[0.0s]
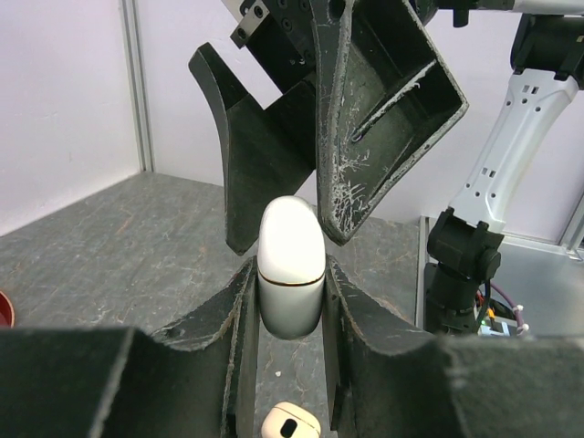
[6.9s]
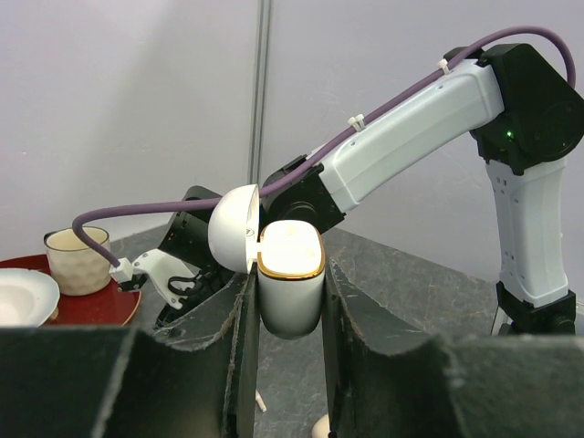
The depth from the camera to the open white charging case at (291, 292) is 11.8 cm.
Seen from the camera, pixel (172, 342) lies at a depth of 6.7 cm.
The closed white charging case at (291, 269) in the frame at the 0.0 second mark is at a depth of 11.1 cm.
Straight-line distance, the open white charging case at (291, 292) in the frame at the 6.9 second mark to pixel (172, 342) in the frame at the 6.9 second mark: 5.5 cm.
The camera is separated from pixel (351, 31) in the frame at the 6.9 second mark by 82.9 cm.
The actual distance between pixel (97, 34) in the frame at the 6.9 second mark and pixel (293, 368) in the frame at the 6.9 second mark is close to 66.2 cm.
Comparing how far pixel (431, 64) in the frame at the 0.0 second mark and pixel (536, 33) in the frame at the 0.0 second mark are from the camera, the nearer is pixel (431, 64) in the frame at the 0.0 second mark.
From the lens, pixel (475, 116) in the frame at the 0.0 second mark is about 70.0 cm away.
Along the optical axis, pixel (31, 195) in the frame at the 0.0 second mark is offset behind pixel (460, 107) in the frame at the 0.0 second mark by 54.8 cm.
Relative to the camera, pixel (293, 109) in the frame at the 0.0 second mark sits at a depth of 20.7 cm.
